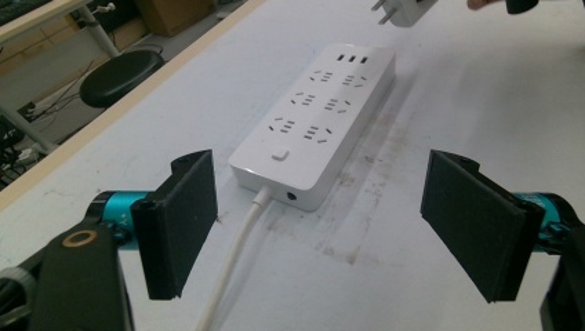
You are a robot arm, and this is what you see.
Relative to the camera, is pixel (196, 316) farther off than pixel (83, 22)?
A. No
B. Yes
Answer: A
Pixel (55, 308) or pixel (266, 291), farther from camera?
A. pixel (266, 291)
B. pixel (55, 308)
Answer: A
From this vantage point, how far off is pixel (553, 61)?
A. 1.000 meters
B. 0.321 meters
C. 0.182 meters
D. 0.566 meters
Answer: B
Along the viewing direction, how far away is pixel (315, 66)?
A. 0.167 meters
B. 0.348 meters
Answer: B
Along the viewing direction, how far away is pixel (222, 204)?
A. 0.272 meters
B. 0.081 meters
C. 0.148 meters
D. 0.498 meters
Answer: A
